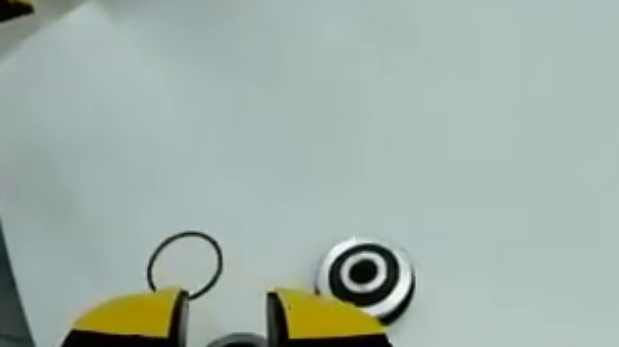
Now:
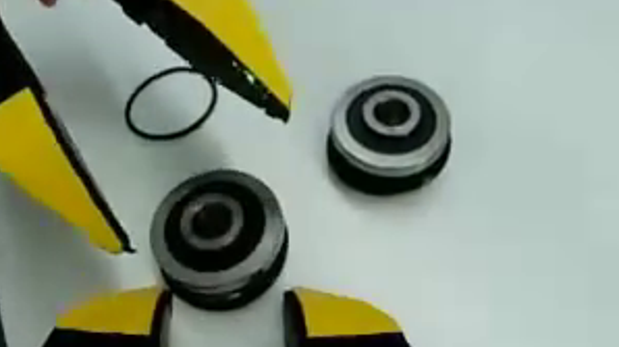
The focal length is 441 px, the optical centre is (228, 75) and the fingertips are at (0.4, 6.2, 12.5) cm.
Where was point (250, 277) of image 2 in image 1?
out of view
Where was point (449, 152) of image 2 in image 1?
[414, 289]
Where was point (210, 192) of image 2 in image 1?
out of view
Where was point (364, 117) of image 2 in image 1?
[342, 279]
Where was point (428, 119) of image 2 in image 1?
[393, 273]
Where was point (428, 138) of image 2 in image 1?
[393, 289]
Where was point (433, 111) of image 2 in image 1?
[396, 264]
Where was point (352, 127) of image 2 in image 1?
[333, 286]
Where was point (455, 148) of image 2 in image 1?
[421, 278]
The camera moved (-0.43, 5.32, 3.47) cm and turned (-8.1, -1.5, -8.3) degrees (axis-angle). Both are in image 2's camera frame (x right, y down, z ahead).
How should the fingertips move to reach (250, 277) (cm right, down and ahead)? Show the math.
Same point in image 1: out of view, so can't triangulate
Depth ≈ 11.2 cm
Right of the camera ≈ 0.6 cm
Down from the camera ≈ 5.6 cm
Offset = (right, down, depth) - fingertips = (0.6, 5.6, 11.2) - (0.4, 6.2, 12.5) = (0.2, -0.6, -1.3) cm
Between the fingers? yes
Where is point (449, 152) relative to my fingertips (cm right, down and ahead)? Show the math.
Same point in image 1: (414, 289)
Lens distortion: too large to triangulate
Depth ≈ 13.4 cm
Right of the camera ≈ 7.5 cm
Down from the camera ≈ 2.6 cm
Offset = (right, down, depth) - fingertips = (7.5, 2.6, 13.4) - (0.4, 6.2, 12.5) = (7.1, -3.6, 0.9) cm
Between the fingers? no
